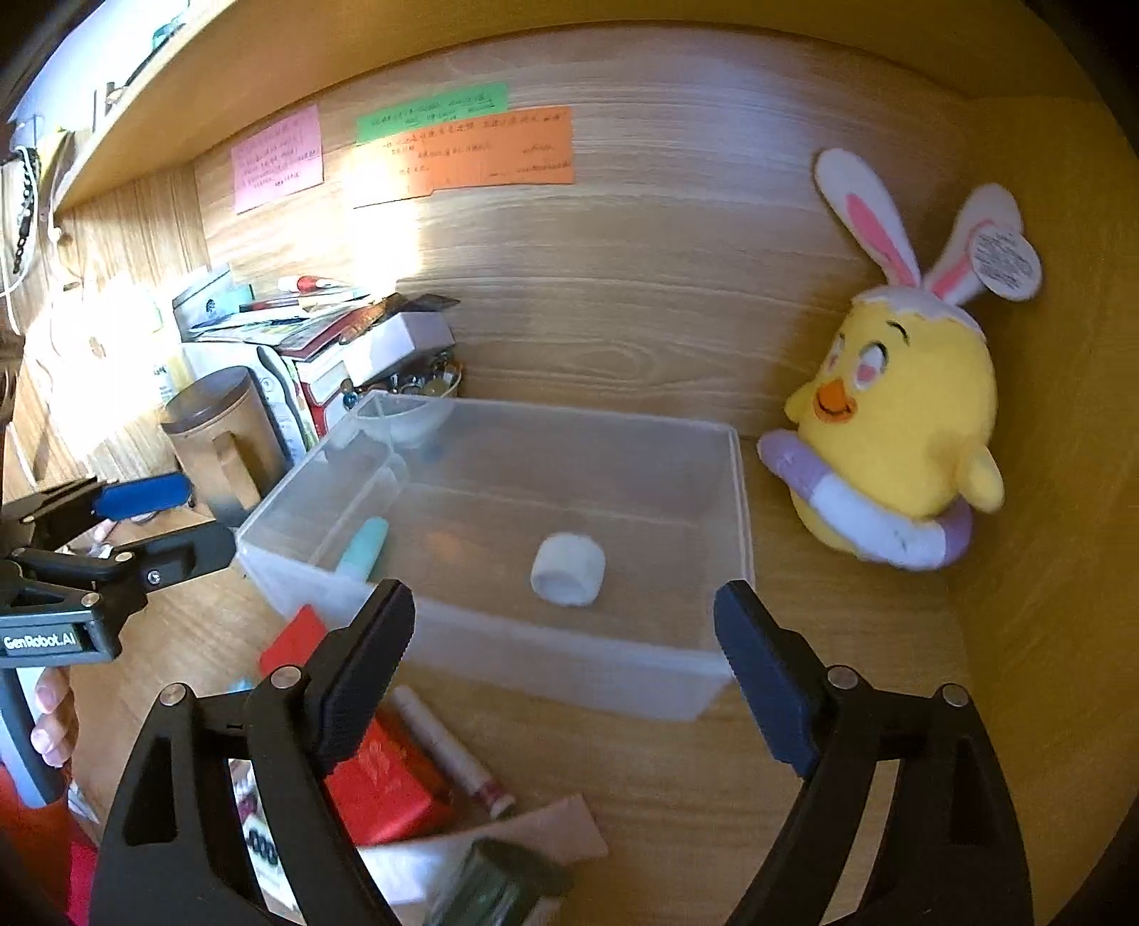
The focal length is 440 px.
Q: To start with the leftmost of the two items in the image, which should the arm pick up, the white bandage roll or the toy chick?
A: the white bandage roll
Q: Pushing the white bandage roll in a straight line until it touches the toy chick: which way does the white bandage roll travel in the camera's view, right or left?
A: right
